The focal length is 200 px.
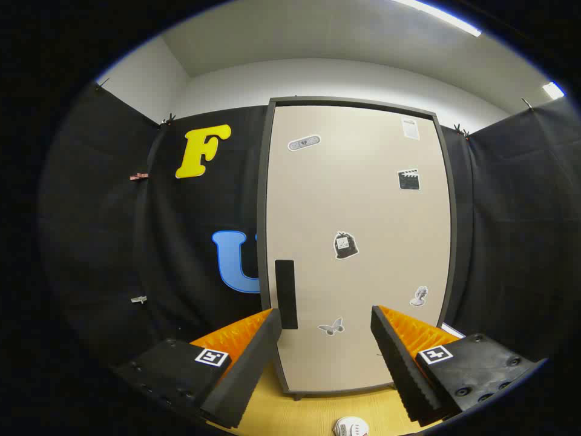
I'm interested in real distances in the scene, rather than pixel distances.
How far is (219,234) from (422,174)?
0.752m

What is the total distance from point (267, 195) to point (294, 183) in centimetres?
5.3

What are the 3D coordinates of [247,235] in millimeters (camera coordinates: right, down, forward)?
(-176, 80, 786)

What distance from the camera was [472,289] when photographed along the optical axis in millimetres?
630

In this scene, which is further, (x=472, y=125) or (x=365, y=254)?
(x=472, y=125)

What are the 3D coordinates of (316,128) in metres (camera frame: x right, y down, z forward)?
(0.042, -0.201, 0.347)

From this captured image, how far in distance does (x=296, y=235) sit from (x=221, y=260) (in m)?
0.567

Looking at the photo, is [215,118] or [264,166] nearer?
[264,166]

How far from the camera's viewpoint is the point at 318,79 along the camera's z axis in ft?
2.941

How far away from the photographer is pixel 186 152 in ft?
2.654

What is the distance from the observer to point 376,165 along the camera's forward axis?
1.093ft

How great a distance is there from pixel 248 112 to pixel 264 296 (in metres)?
0.891

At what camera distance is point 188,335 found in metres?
0.720

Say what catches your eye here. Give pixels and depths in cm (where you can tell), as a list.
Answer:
- pale wooden desk [309, 418]
- tall beige shoe cabinet door [357, 242]: 32.7 cm
- white shoe [350, 426]

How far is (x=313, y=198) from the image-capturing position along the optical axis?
33.8cm

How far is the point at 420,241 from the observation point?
0.315 metres

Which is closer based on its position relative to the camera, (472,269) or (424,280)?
(424,280)

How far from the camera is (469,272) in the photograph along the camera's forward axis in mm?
681
